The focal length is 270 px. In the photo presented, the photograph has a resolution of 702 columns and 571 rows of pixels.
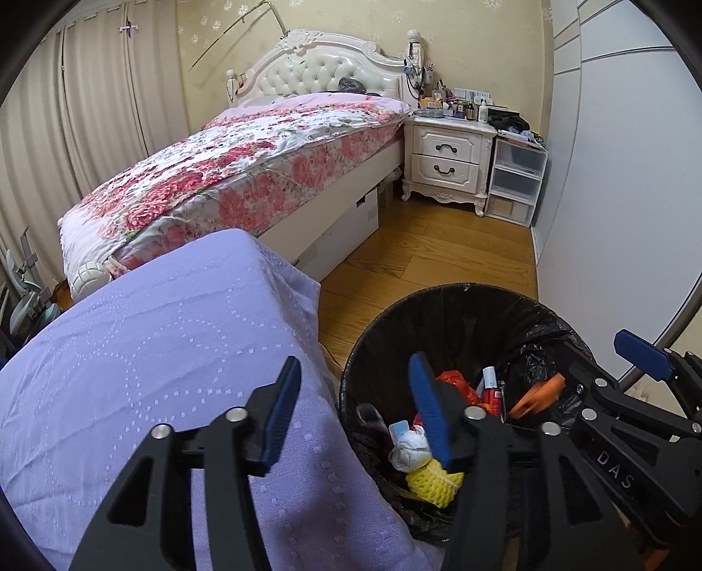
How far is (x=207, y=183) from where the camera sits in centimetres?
50.8

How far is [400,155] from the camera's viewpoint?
1472mm

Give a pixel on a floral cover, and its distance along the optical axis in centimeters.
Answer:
(246, 163), 59.0 centimeters

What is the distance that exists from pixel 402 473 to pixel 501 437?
0.205 metres

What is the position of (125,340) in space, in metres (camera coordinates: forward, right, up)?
(0.175, -0.207, -0.041)

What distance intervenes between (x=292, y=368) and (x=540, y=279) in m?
1.259

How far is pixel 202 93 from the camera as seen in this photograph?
2.051 meters

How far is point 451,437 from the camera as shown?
67 mm

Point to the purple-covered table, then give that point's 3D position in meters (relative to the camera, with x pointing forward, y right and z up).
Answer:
(154, 352), at (0.165, -0.158, -0.045)

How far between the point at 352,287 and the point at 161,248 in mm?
796

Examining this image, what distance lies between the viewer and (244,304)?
0.639 feet

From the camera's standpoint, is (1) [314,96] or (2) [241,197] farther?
(1) [314,96]

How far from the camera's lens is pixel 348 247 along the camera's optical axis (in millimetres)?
1242

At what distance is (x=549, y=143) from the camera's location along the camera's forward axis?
109.1 centimetres

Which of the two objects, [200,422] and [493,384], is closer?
[200,422]

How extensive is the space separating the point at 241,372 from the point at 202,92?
3.464 meters

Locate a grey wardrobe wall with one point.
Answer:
(614, 198)

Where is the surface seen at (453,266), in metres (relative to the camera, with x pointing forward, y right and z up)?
(1.180, 0.457, 0.131)

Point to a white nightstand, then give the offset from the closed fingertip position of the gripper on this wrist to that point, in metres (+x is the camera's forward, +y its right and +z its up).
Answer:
[448,158], offset (1.207, 0.536, 0.816)

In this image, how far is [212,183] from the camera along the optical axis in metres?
0.515

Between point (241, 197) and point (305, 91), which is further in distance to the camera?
point (305, 91)

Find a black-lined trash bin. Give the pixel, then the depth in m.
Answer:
(461, 308), 0.306 m
